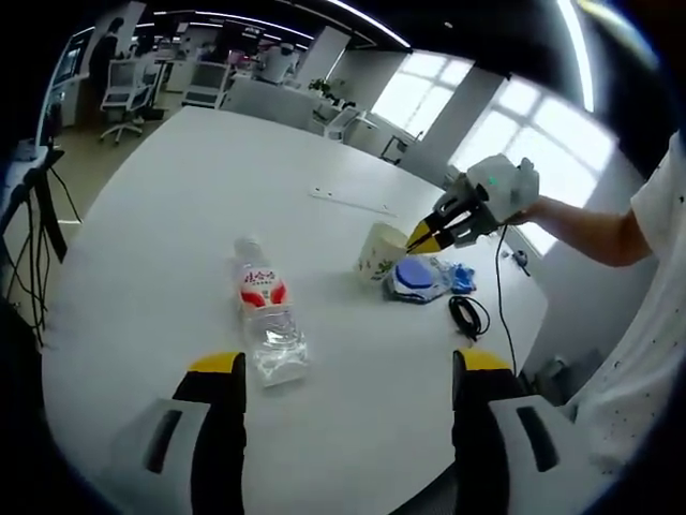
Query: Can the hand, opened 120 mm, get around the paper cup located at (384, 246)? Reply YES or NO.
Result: YES
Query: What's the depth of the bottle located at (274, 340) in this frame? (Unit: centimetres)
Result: ~19.3 cm
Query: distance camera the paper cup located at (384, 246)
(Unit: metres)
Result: ~0.307 m
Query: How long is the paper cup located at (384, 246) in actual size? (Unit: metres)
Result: ~0.094 m
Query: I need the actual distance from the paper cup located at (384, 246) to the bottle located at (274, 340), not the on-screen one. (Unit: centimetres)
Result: ~18.8 cm
